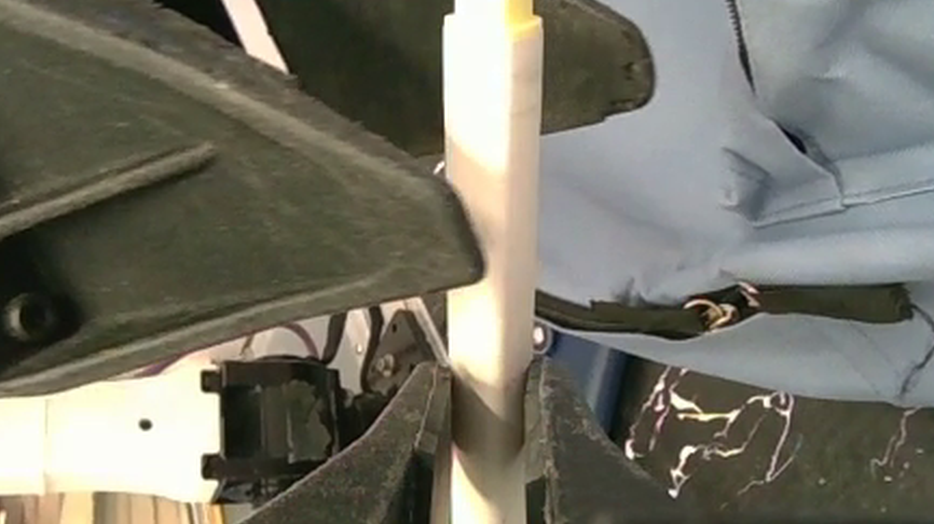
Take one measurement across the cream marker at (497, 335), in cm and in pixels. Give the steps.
Real span ≈ 1.2 cm
Edges: (447, 335), (531, 335)
Apparent span = 531 - 447 = 84 px
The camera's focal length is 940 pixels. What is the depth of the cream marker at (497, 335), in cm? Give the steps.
Depth = focal length · real span / apparent span = 940 · 1.2 / 84 = 13.4 cm
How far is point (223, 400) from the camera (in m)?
0.50
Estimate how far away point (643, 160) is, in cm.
36.0
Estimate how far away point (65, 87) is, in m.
0.12
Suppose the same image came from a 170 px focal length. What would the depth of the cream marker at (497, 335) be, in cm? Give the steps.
Depth = focal length · real span / apparent span = 170 · 1.2 / 84 = 2.4 cm
